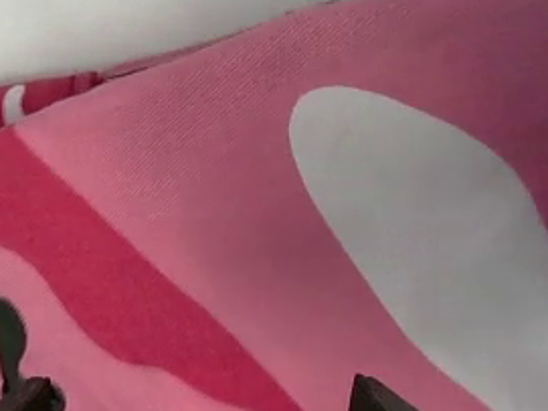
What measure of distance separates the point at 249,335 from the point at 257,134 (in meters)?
0.049

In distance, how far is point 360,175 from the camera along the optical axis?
0.558 ft

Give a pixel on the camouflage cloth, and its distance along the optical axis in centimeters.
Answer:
(375,266), 17.4 centimeters

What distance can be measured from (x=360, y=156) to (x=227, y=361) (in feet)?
0.202

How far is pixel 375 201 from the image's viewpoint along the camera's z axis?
0.171 meters

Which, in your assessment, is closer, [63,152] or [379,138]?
[379,138]

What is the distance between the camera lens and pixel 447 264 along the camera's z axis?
17.0 centimetres

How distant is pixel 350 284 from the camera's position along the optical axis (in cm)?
17.7

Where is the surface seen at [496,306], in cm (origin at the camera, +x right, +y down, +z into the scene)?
(4.7, 2.2, 16.9)

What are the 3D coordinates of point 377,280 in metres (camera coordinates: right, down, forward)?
(0.022, 0.017, 0.175)

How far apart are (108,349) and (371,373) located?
7.1 cm

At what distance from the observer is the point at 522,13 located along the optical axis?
0.503ft

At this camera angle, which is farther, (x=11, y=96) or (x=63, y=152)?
(x=11, y=96)

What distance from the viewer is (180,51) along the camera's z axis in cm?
21.3

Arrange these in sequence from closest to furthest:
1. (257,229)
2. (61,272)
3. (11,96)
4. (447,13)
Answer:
(447,13)
(257,229)
(61,272)
(11,96)

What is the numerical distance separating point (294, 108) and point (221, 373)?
6.9cm

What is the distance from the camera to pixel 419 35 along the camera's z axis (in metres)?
0.159

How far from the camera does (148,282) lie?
0.637ft
